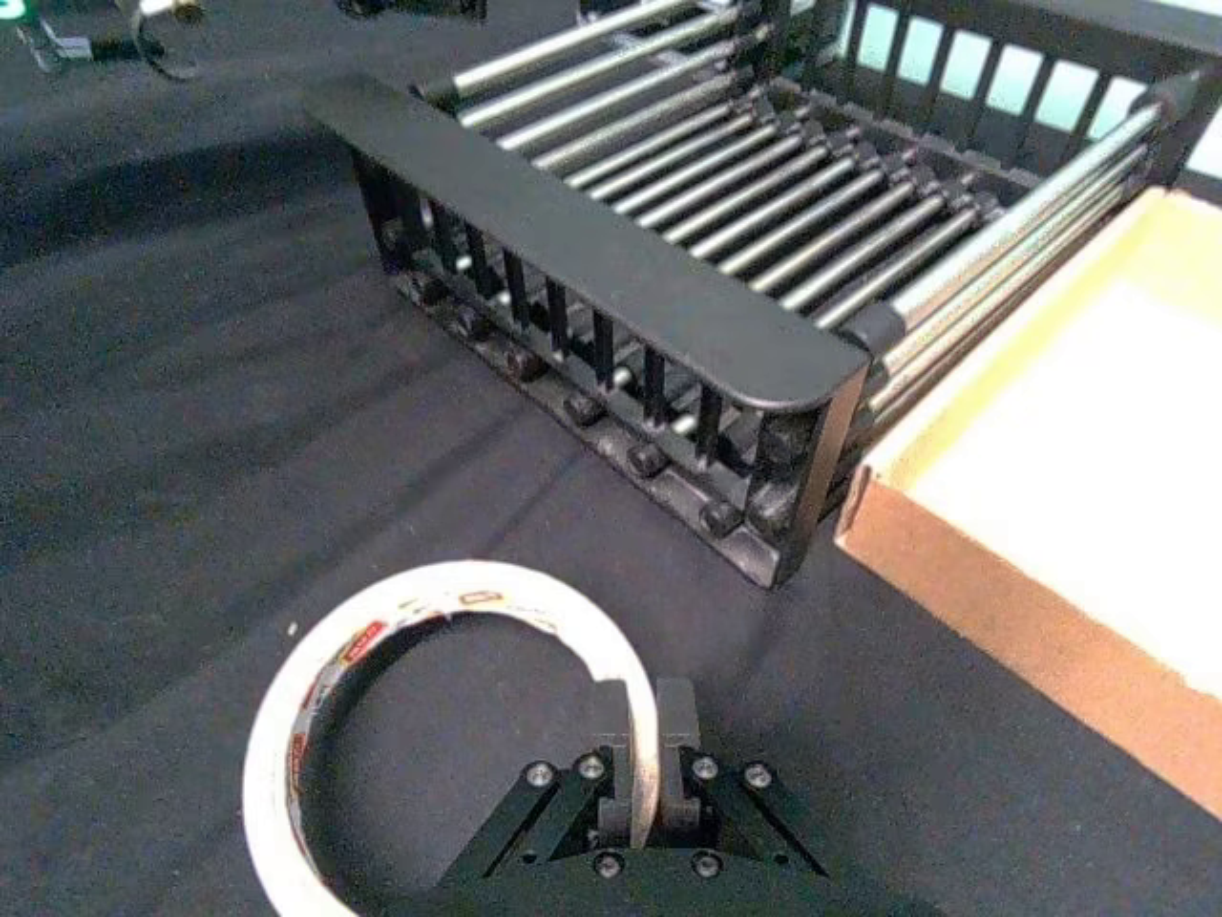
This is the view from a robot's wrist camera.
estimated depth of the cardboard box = 24.4 centimeters.
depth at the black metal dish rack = 32.1 centimeters.
